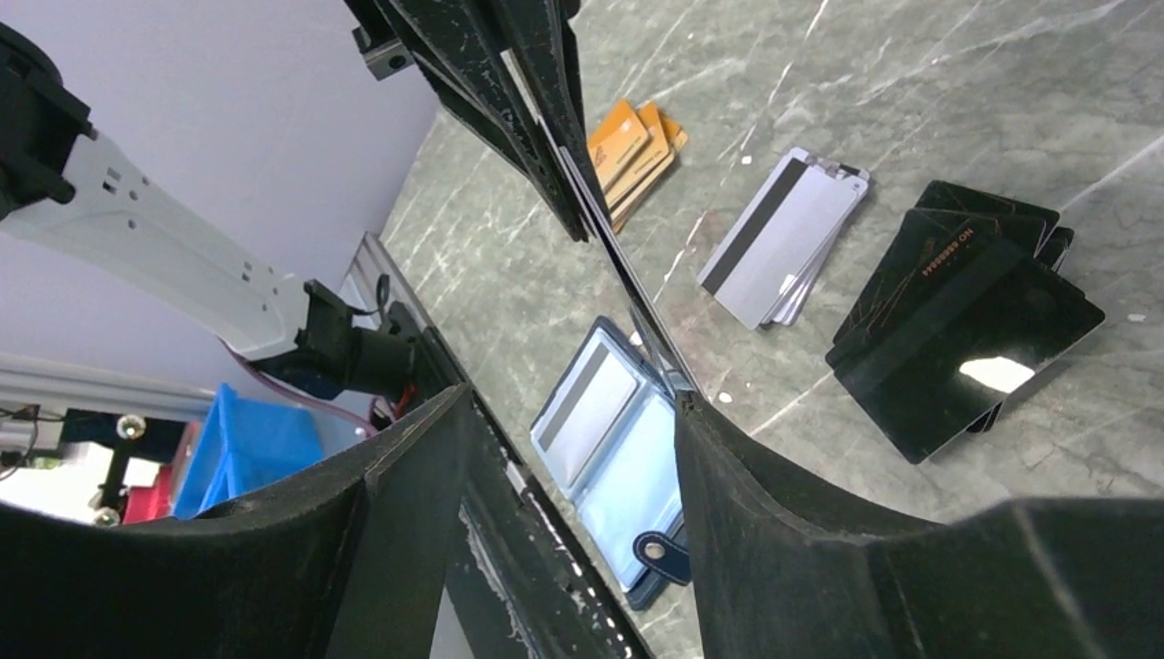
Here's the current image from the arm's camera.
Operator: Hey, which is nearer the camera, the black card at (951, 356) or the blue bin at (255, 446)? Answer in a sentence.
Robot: Between the black card at (951, 356) and the blue bin at (255, 446), the one more in the foreground is the black card.
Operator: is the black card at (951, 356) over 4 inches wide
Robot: no
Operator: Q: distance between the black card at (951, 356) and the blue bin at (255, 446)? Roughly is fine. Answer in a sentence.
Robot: As the crow flies, the black card at (951, 356) to the blue bin at (255, 446) is 68 centimetres.
